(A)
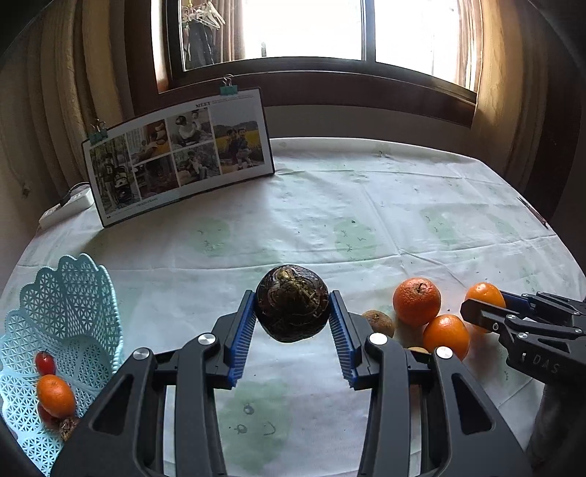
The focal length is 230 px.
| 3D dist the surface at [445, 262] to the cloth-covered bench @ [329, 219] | 14 centimeters. |
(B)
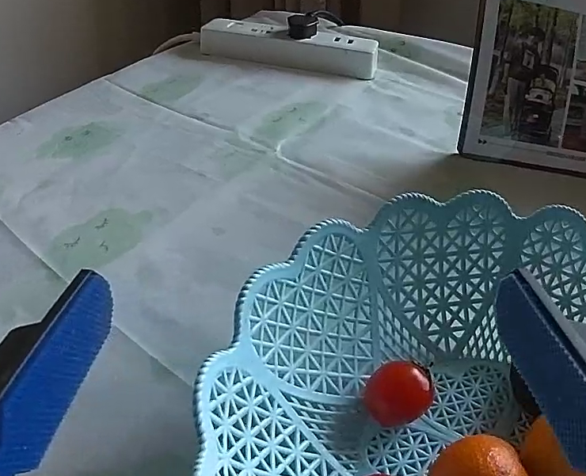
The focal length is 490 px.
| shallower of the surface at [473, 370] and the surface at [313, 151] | The surface at [473, 370]. |
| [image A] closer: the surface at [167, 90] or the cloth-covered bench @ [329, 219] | The cloth-covered bench @ [329, 219]. |
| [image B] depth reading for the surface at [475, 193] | 22 centimeters. |
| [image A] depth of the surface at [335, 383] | 13 centimeters. |
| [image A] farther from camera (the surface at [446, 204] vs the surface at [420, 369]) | The surface at [446, 204]. |
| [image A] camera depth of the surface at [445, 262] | 20 centimeters. |
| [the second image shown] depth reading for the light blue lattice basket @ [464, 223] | 22 centimeters. |
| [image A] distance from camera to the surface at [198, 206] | 29 centimeters. |
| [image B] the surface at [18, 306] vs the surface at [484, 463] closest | The surface at [484, 463]. |
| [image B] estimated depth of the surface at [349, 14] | 74 centimeters. |
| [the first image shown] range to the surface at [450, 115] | 60 centimeters. |
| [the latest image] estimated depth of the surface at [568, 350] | 8 centimeters. |
